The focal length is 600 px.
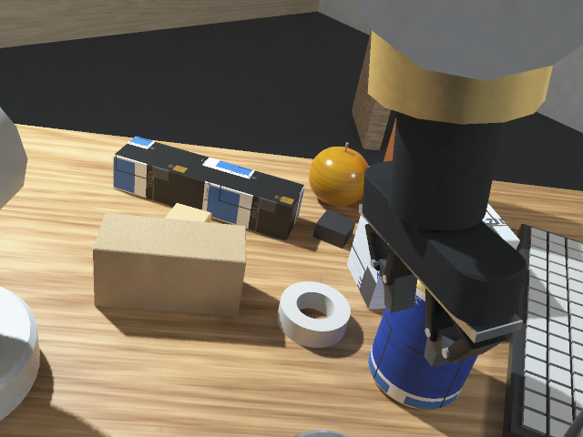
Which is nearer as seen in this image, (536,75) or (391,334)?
(536,75)

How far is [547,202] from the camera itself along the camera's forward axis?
29.49 inches

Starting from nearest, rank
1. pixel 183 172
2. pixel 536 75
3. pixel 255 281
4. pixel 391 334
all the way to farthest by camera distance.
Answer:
pixel 536 75 < pixel 391 334 < pixel 255 281 < pixel 183 172

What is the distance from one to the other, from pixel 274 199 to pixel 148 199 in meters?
0.135

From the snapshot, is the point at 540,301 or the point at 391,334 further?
the point at 540,301

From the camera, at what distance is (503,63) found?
19.9cm

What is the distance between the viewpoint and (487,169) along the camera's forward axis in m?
0.258

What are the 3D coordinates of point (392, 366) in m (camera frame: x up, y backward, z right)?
(-0.108, -0.440, 0.073)

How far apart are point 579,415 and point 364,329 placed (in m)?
0.196

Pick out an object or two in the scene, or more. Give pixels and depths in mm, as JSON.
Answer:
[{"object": "block", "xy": [334, 228], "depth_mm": 597}, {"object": "box", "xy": [209, 187], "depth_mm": 587}, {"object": "keyboard", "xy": [571, 330], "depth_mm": 531}]

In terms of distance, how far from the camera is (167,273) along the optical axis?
0.467 meters

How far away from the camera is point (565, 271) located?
602mm

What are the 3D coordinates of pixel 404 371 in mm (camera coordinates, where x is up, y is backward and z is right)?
(-110, -433, 80)

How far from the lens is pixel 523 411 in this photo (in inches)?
17.60

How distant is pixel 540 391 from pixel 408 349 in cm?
12.3

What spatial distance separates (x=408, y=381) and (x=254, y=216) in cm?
22.9

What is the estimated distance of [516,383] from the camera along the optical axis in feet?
1.544

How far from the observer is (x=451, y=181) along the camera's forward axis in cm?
25.5
